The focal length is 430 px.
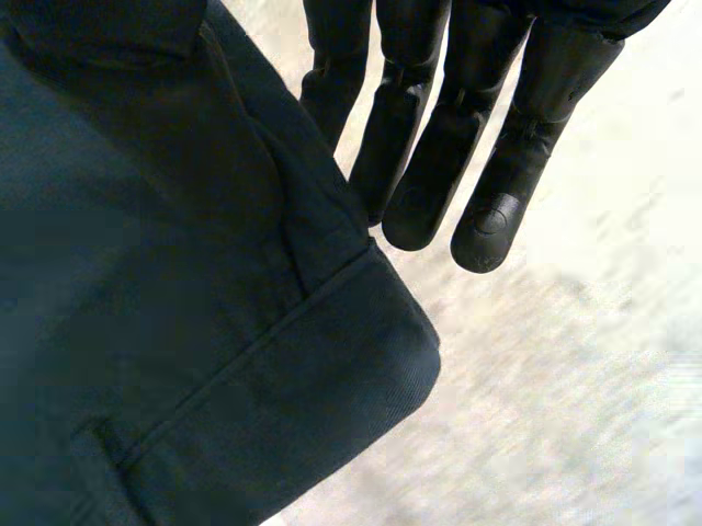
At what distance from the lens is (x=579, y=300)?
1.979 ft

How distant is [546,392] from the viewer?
0.59 m

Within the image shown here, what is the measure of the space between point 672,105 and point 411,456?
63.0 centimetres

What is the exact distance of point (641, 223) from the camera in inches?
23.58

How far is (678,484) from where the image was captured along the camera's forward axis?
0.54 meters

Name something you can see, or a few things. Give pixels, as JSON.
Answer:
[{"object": "garment", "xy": [166, 274]}]

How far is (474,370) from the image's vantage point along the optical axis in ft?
2.05

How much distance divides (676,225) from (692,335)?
150 millimetres

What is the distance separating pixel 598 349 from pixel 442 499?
301mm

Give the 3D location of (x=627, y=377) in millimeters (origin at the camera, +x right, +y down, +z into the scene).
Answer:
(375, 158, 571)

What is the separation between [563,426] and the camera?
58.1cm

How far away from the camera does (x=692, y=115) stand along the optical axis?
1.983 feet

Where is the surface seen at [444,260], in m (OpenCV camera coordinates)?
(0.150, 0.001, 0.664)

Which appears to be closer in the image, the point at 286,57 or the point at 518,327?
the point at 518,327

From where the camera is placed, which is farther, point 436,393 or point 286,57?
point 286,57

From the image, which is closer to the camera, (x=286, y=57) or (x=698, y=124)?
(x=698, y=124)

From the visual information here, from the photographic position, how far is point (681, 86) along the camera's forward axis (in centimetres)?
61.4

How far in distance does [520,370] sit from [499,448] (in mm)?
111
